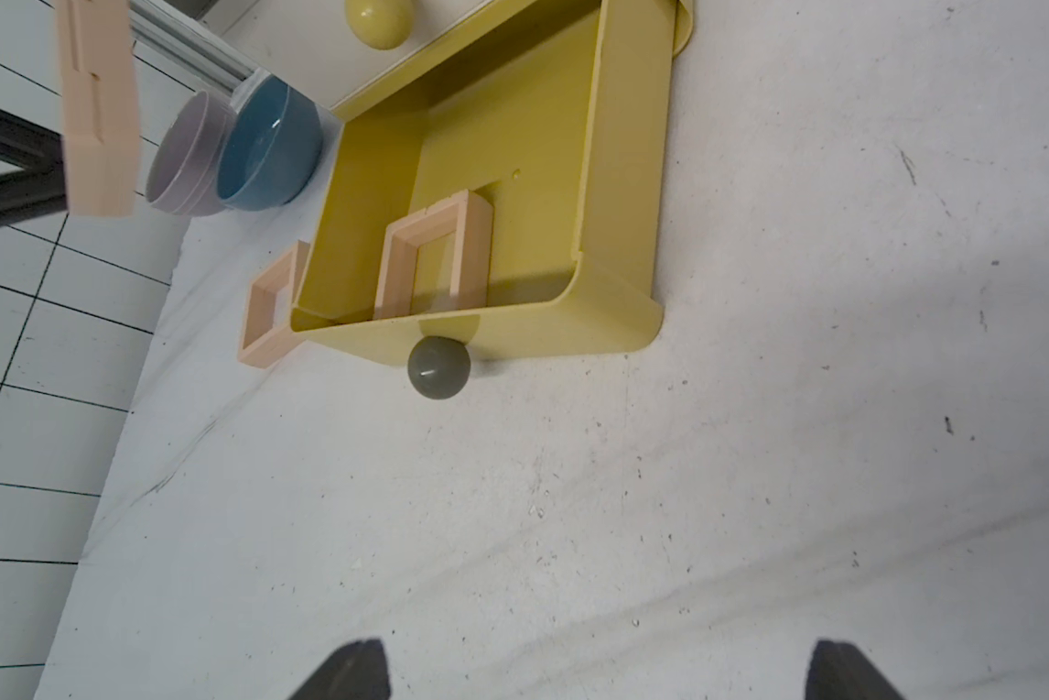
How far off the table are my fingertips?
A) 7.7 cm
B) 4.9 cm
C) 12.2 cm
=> C
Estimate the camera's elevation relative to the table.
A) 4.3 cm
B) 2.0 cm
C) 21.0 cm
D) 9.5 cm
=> C
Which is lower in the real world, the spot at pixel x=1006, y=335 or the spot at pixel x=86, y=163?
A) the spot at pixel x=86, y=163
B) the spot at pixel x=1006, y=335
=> B
